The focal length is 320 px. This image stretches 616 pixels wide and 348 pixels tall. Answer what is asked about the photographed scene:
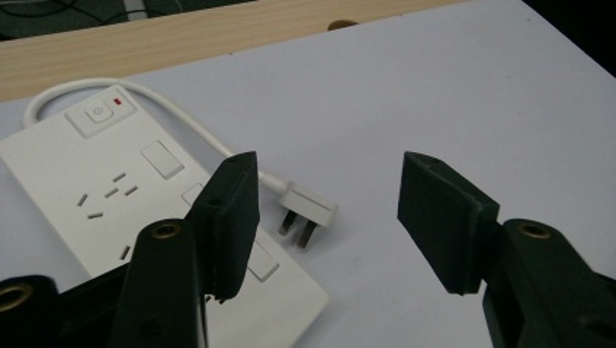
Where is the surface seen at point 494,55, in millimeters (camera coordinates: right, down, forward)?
(205, -131, 345)

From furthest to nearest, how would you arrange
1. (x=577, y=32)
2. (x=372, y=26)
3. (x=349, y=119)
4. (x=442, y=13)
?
(x=577, y=32)
(x=442, y=13)
(x=372, y=26)
(x=349, y=119)

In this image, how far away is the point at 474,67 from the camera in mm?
329

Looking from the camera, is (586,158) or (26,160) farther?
(586,158)

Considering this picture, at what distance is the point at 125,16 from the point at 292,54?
1262 mm

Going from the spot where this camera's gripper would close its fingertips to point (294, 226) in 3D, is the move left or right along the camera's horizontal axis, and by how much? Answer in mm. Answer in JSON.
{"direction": "left", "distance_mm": 19}

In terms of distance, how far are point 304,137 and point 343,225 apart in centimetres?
7.9

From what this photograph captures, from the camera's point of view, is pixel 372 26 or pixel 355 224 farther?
pixel 372 26

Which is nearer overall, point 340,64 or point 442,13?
point 340,64

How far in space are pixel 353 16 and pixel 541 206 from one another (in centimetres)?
27.8

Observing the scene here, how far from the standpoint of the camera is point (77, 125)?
208mm

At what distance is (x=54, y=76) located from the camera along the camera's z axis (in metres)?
0.275

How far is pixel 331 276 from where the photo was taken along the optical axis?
0.205 metres

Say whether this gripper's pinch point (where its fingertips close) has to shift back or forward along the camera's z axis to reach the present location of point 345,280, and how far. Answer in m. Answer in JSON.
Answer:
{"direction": "forward", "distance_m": 0.094}

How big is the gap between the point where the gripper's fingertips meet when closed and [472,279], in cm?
5.1

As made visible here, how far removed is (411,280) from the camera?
21.1 centimetres

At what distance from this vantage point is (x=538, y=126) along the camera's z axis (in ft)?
0.987

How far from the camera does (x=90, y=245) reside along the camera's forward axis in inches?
6.87

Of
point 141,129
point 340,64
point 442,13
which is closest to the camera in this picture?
point 141,129

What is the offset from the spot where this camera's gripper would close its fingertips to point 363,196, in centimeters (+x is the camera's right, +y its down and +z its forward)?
(3.2, 1.5, 12.5)

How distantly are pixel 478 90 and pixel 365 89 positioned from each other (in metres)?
0.119

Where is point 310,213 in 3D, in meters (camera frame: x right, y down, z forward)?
(0.001, 0.024, 0.193)

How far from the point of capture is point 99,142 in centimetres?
20.5

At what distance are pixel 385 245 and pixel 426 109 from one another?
14.1cm

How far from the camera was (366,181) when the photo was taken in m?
0.244

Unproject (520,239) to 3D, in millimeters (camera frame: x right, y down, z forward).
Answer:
(47, 15, 69)

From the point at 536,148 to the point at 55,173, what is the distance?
1.237 feet
